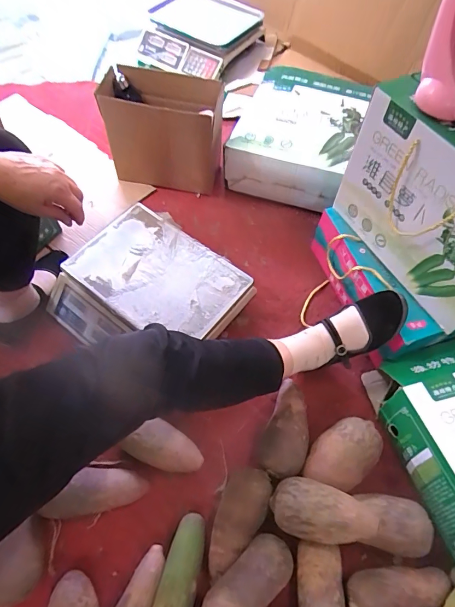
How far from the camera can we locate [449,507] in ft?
1.875

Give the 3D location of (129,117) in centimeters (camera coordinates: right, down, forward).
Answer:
(-22.8, -43.4, 88.9)

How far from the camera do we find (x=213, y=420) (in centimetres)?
74.6

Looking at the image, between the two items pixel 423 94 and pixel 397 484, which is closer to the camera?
pixel 423 94

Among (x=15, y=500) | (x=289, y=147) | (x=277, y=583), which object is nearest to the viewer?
(x=15, y=500)

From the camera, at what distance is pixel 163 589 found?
21.88 inches

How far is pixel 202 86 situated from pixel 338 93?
1.238ft

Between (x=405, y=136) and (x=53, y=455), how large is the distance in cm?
67.4

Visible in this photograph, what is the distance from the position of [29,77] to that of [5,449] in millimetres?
1404

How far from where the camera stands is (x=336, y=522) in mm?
558

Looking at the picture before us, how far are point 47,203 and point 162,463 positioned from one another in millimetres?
453

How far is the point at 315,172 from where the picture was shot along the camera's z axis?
91.0cm

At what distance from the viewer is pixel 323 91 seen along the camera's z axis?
3.357 feet

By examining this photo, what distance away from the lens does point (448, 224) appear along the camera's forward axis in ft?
1.930

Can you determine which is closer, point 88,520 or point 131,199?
point 88,520

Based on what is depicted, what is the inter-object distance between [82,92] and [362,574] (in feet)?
4.897

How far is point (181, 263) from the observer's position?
806 mm

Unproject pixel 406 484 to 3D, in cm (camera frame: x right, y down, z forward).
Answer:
(32.6, 33.0, 69.2)

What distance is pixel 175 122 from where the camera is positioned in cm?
86.4

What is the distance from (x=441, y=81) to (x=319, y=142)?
1.271ft

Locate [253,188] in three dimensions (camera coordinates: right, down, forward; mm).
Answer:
(70, -310, 1027)

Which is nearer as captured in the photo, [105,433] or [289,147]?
[105,433]

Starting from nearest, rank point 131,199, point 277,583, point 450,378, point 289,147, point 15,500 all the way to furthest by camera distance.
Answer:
point 15,500 → point 277,583 → point 450,378 → point 289,147 → point 131,199
